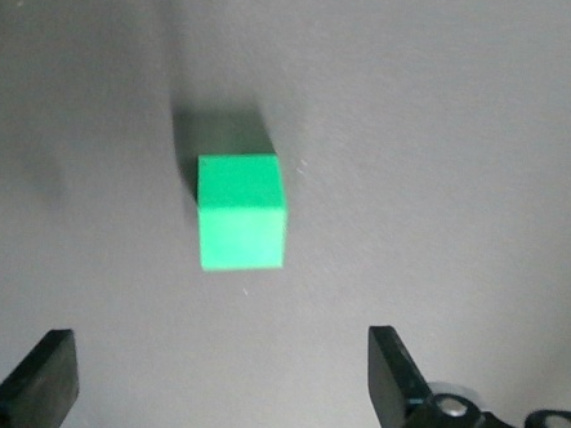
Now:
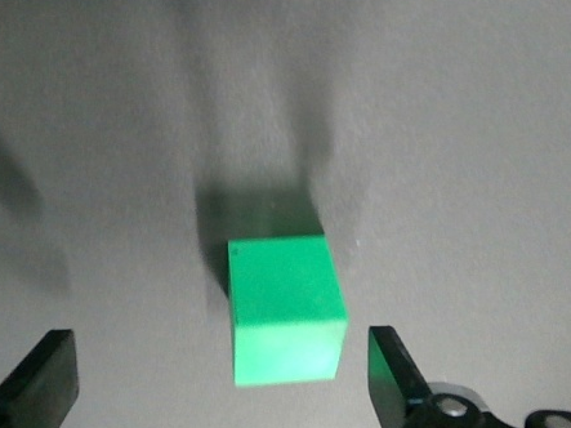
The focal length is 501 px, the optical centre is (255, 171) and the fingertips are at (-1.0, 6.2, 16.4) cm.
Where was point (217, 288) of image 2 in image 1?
[190, 198]
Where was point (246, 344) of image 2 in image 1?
[210, 231]
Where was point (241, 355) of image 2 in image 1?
[206, 241]
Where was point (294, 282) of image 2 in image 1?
[250, 188]
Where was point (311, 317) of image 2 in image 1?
[259, 205]
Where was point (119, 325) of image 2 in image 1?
[112, 232]
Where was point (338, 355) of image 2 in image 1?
[282, 243]
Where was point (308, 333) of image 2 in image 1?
[257, 219]
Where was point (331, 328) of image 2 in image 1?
[275, 215]
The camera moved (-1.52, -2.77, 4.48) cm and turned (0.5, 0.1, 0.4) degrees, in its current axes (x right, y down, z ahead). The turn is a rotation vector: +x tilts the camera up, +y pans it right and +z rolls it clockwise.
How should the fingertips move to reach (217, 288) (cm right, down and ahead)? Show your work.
Same point in image 1: (190, 198)
Lens distortion: small
With the camera's turn undone = (190, 198) rotated by (-0.5, -0.1, -0.4) degrees = (189, 203)
Shift in y = 203 - 288 = -85 px
Pixels from centre = 203 - 171 = 32 px
Depth = (focal length * move down - pixels from centre * move ahead) / shift = (501 * (-2.77) - 32 * 4.48) / (-85) = (-1387.77 - 143.36) / (-85) = -1531.13 / (-85) = 18.0 cm
Right of the camera = (x - centre x) * depth / focal length = (217 - 255) * 18.0 / 501 = -1.4 cm
Down from the camera = (y - centre y) * depth / focal length = (288 - 171) * 18.0 / 501 = 4.2 cm
Offset = (right, down, depth) - fingertips = (-1.4, 4.2, 18.0) - (-1.0, 6.2, 16.4) = (-0.4, -2.0, 1.6) cm
Between the fingers? no
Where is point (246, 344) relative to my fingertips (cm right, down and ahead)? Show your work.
Same point in image 1: (210, 231)
Lens distortion: small
With the camera's turn undone = (210, 231) rotated by (-0.5, -0.1, -0.4) degrees = (210, 236)
Shift in y = 236 - 344 = -108 px
Pixels from centre = 236 - 171 = 65 px
Depth = (focal length * move down - pixels from centre * move ahead) / shift = (501 * (-2.77) - 65 * 4.48) / (-108) = (-1387.77 - 291.2) / (-108) = -1678.97 / (-108) = 15.5 cm
Right of the camera = (x - centre x) * depth / focal length = (246 - 255) * 15.5 / 501 = -0.3 cm
Down from the camera = (y - centre y) * depth / focal length = (344 - 171) * 15.5 / 501 = 5.4 cm
Offset = (right, down, depth) - fingertips = (-0.3, 5.4, 15.5) - (-1.0, 6.2, 16.4) = (0.7, -0.8, -0.9) cm
Between the fingers? yes
